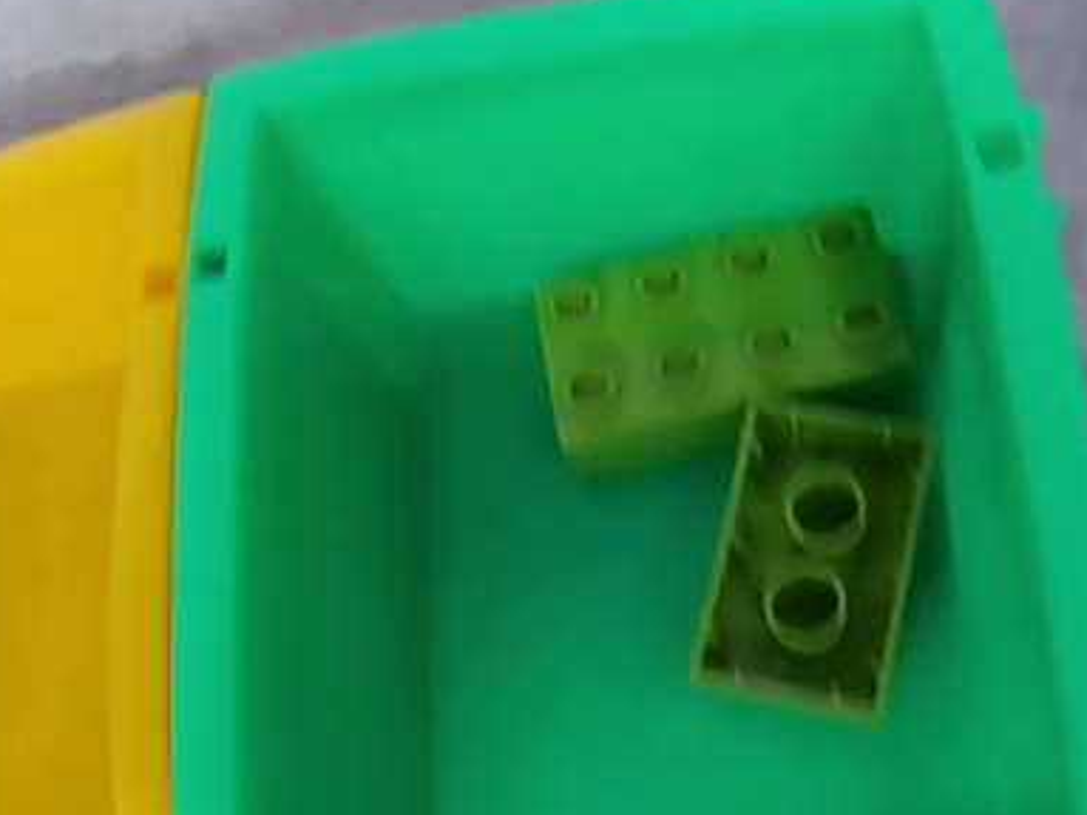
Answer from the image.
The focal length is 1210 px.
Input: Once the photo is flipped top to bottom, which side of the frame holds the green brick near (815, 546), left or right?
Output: right
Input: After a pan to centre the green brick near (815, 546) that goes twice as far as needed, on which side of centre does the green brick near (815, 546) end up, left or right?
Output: left
